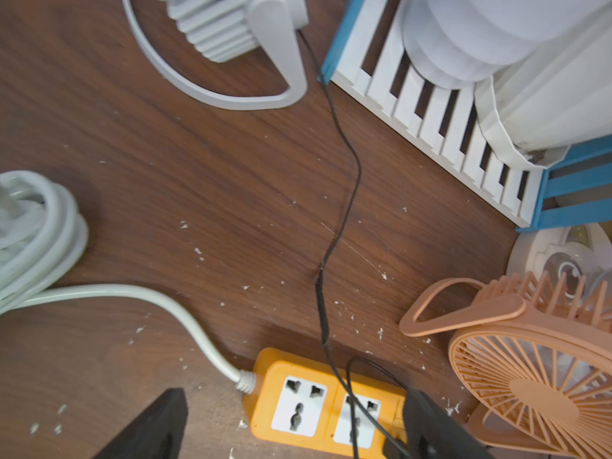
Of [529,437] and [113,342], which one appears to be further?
[529,437]

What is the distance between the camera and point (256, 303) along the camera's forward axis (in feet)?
0.657

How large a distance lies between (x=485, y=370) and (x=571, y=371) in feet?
0.183

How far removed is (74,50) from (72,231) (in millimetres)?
119

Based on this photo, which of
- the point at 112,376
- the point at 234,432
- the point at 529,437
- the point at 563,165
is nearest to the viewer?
the point at 112,376

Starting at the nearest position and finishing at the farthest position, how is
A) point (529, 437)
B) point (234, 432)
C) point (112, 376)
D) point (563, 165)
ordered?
1. point (112, 376)
2. point (234, 432)
3. point (529, 437)
4. point (563, 165)

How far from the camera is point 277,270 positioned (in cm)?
20.9

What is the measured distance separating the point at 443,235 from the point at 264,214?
0.604 ft

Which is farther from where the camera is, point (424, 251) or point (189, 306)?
point (424, 251)

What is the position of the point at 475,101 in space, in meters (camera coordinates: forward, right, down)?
(0.266, 0.163, -0.115)

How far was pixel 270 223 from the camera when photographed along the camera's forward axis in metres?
0.210

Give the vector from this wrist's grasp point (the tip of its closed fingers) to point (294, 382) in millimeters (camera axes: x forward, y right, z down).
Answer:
(84, -3, 45)

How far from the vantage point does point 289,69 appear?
0.561 feet

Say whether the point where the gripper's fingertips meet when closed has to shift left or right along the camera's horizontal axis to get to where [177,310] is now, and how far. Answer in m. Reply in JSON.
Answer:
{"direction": "left", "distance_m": 0.081}

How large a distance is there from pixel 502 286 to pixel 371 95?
0.585 feet

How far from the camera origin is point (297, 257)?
216mm

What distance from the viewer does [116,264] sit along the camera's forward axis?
16.0 cm

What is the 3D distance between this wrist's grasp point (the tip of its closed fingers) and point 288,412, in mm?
97

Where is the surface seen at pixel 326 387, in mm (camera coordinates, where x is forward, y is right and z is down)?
(179, 14, 105)

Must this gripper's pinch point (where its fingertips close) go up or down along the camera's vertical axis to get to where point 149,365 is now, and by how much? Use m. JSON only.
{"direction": "down", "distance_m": 0.029}

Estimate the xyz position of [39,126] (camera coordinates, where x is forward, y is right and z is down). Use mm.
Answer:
(152, -163, -59)

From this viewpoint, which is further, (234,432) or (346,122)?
(346,122)

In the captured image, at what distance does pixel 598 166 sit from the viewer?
0.281 meters

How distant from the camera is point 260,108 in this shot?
21.1 centimetres

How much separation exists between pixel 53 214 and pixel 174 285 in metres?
0.076

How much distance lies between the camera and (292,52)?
0.519 feet

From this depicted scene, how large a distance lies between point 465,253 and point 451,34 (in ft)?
0.605
